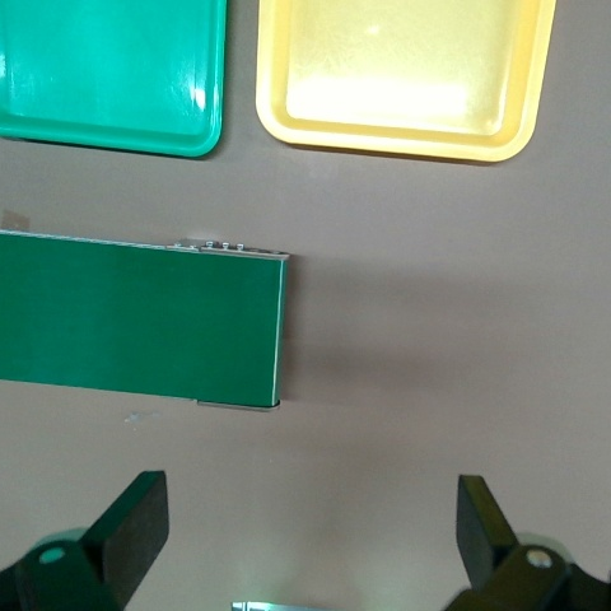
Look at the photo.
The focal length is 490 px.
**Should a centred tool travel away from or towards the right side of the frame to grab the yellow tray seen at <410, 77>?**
Towards.

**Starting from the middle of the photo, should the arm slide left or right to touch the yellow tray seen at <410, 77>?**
Right.

